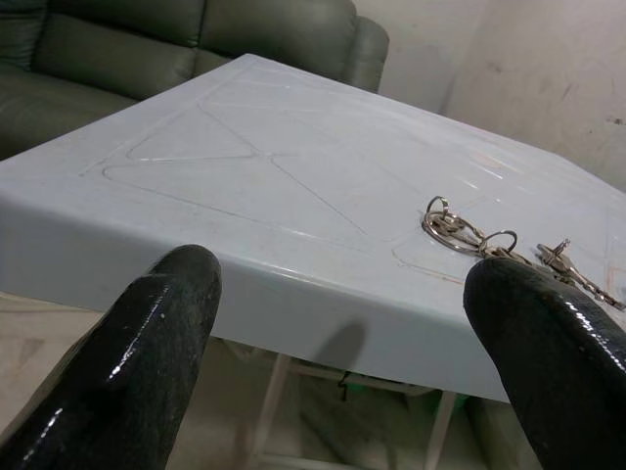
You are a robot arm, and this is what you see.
**Which of these is closer to the viewer: the spot at (339, 291) or the silver keys @ (461, 230)?**
The spot at (339, 291)

**Range to the spot at (54, 105) in millimetres?**
890 millimetres

**Of the spot at (288, 107) and the spot at (301, 280), which is a longer way from the camera?**
The spot at (288, 107)

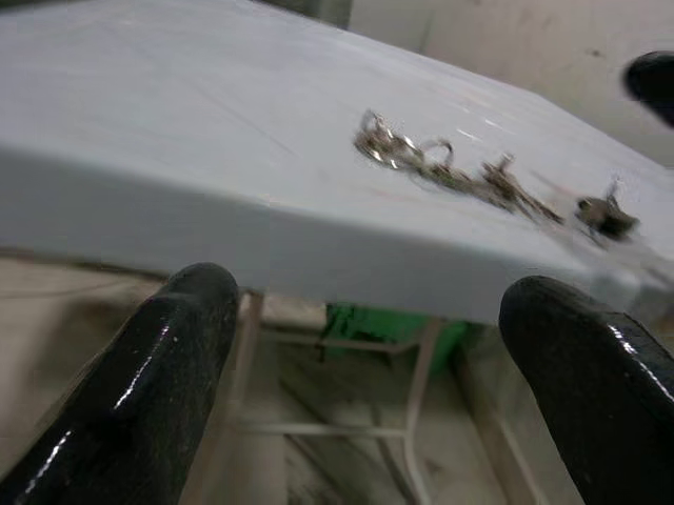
**Which of these is closer to the viewer: the keys @ (460, 176) or the spot at (225, 176)?**
The spot at (225, 176)

**Range to the spot at (534, 489) in millimetres?**
831 millimetres

**Of the spot at (577, 222) and the spot at (262, 147), which is a longer way from the camera?**
The spot at (577, 222)

